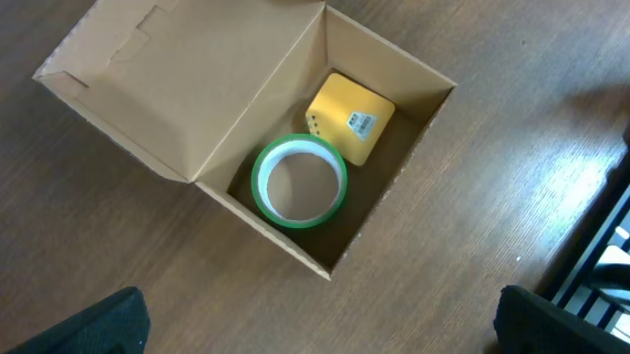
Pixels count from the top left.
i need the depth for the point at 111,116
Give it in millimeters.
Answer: 296 mm
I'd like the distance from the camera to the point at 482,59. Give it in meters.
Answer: 0.402 m
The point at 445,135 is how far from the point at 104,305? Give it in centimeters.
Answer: 36.9 cm
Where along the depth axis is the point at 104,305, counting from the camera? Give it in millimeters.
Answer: 81 mm
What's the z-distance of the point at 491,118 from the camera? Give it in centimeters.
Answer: 39.0 cm
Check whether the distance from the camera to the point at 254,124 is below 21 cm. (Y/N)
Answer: N
